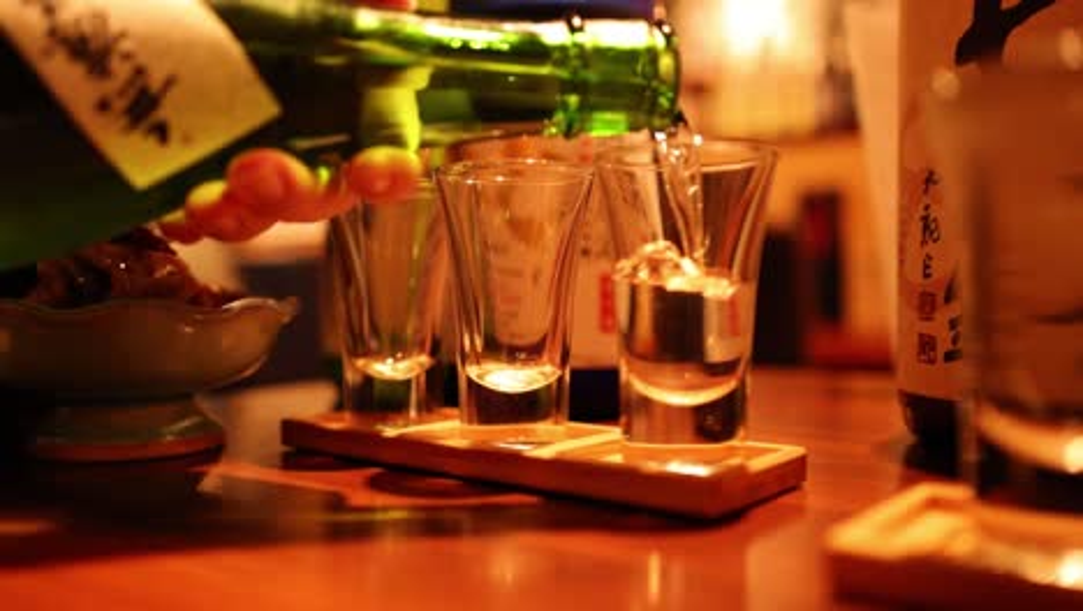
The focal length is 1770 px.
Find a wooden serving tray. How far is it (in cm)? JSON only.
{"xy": [570, 464], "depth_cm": 54.6}
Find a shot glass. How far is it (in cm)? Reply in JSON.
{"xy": [686, 283], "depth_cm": 55.0}
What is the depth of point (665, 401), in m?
0.551
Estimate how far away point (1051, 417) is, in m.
0.433
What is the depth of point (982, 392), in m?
0.444
